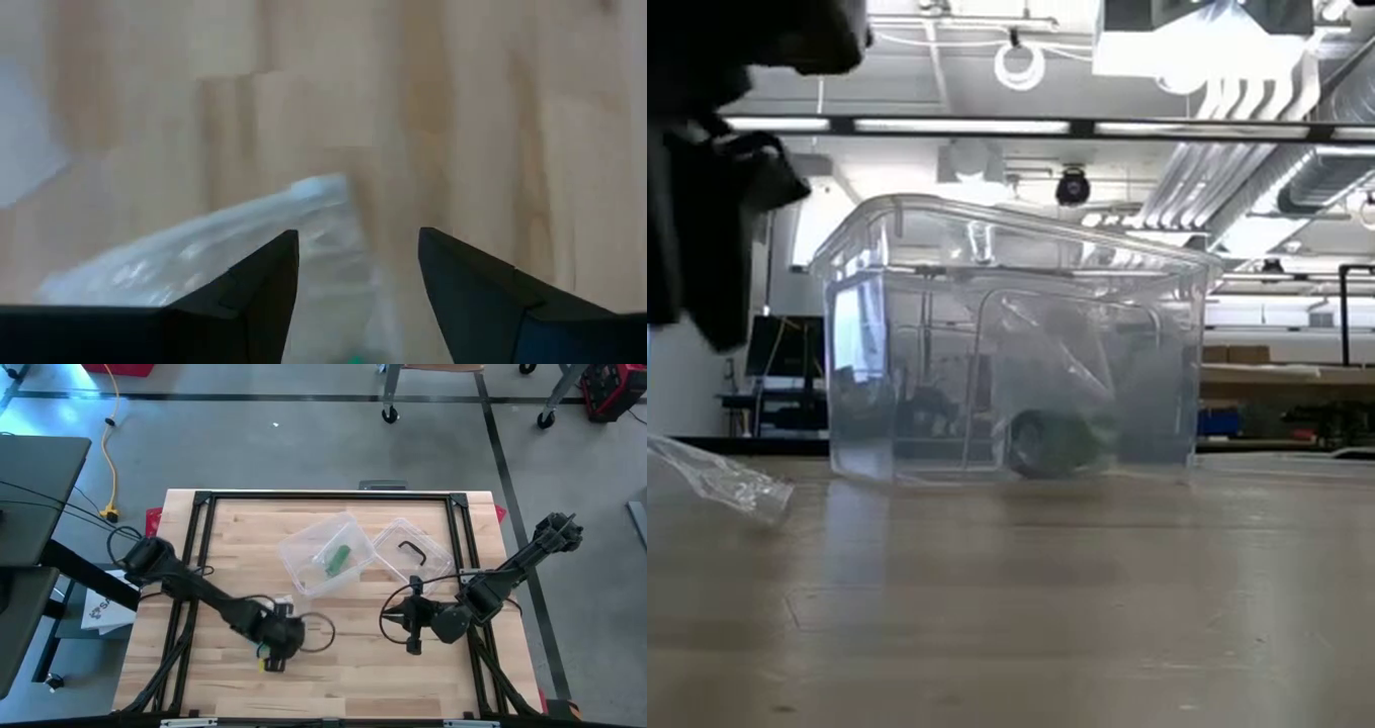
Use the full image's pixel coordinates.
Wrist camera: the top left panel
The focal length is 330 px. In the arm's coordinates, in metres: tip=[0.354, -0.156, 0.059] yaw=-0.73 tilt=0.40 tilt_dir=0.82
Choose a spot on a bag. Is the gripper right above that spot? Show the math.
Bag: at (233, 251)
Going straight down, the gripper lands at: (343, 225)
Error right in the picture ~ -0.061 m
Error up in the picture ~ -0.014 m
Picture right, in the arm's axes = (cos(yaw), sin(yaw)) = (cos(-0.73), sin(-0.73)) = (0.745, -0.667)
Picture up, in the arm's axes = (-sin(yaw), cos(yaw)) = (0.667, 0.745)
Move = error right * picture right + error up * picture up = -0.061 * (0.745, -0.667) + (-0.014) * (0.667, 0.745) = (-0.055, 0.030) m
New position = tip + move = (0.354, -0.156) + (-0.055, 0.030) = (0.299, -0.126) m
Distance to move = sqrt((-0.055)**2 + 0.030**2) = 0.063 m
Lined up (within 0.02 m)? 0.063 >= 0.02, so no
